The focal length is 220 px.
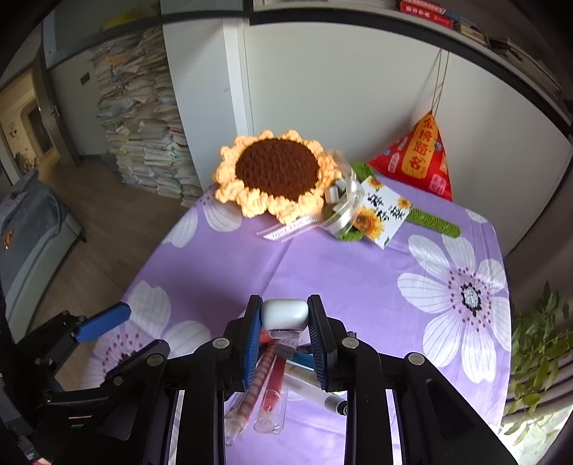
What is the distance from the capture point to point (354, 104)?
1.542ft

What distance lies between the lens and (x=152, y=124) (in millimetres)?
791

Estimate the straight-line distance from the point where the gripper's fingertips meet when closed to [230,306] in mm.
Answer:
144

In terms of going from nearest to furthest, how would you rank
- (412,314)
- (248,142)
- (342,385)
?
1. (342,385)
2. (412,314)
3. (248,142)

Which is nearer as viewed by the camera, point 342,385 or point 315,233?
point 342,385

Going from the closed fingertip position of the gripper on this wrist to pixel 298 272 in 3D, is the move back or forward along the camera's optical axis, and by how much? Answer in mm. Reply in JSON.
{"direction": "forward", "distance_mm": 150}

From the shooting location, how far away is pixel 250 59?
0.449m

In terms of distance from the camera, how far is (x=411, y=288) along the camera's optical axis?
0.257 m

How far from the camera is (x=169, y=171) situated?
1007 mm

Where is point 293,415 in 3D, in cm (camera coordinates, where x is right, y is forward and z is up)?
(0.9, 17.4, -17.4)

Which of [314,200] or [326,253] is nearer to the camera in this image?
[326,253]

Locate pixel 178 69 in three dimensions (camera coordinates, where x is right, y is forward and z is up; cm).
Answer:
(-32.6, 45.8, 53.9)

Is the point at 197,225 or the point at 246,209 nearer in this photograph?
the point at 246,209

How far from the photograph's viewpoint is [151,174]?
109.5 centimetres

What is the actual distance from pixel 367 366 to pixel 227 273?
0.784 feet

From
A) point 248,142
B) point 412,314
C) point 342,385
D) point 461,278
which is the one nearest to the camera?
point 342,385

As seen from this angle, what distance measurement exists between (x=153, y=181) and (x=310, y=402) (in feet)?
4.546

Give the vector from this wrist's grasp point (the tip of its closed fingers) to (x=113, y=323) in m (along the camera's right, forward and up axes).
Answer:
(-0.148, 0.009, -0.032)

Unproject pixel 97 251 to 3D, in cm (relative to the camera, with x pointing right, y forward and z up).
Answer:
(-109.7, 95.4, -4.0)

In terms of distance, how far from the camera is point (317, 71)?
1.411 feet

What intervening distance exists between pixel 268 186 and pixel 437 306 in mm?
290

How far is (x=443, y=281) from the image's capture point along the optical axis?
0.258 meters

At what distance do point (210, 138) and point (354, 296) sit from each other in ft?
2.189

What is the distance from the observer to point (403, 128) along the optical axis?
18.15 inches

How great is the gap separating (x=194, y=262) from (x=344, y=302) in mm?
207

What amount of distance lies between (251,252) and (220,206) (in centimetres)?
11.3

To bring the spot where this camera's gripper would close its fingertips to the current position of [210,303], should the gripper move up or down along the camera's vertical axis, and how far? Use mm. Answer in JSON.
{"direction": "down", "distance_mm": 36}
